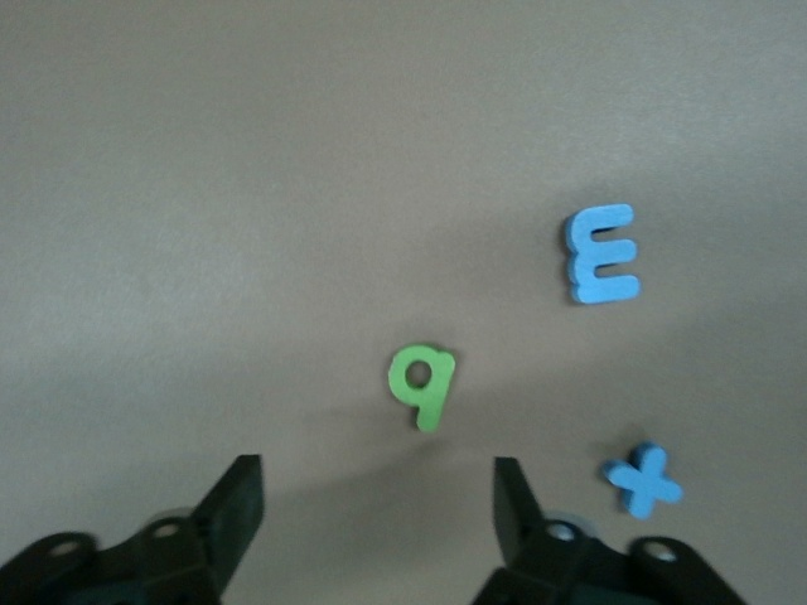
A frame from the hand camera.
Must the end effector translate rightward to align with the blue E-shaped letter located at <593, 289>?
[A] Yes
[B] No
[A]
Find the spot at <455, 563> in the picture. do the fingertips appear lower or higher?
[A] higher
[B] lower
[A]
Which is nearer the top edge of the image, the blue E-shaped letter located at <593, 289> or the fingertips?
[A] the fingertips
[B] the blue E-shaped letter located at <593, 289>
[B]
